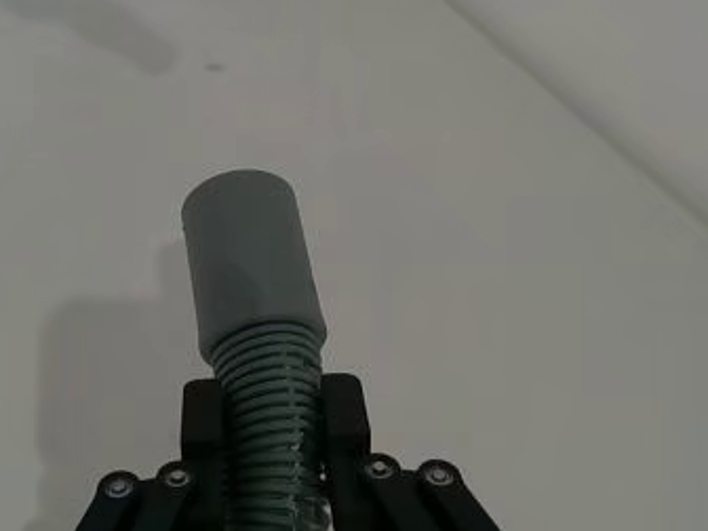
The spot at (x=9, y=435) is at a depth of 22.0 cm.
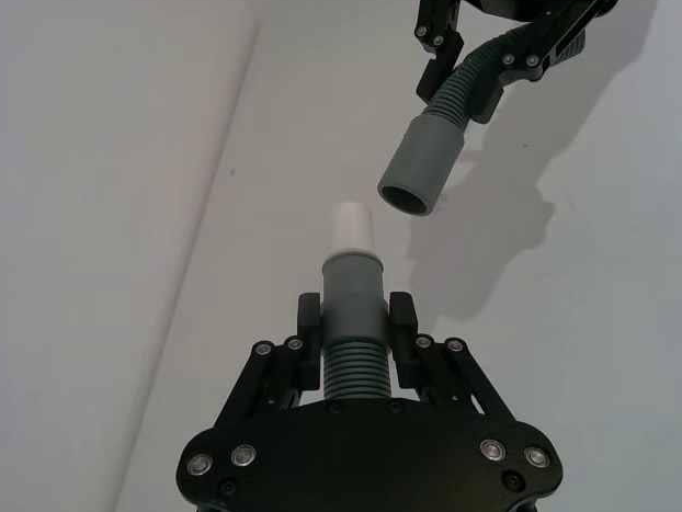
The spot at (x=202, y=260) is at a depth of 46.1 cm.
